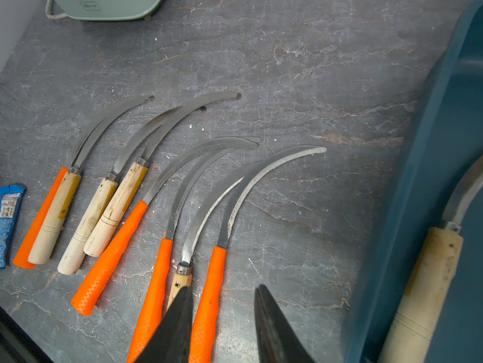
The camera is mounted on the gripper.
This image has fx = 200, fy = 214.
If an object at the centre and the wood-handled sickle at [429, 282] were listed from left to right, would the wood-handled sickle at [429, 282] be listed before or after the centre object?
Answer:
after
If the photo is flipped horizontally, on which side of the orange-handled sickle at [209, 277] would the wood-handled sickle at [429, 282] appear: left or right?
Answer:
left
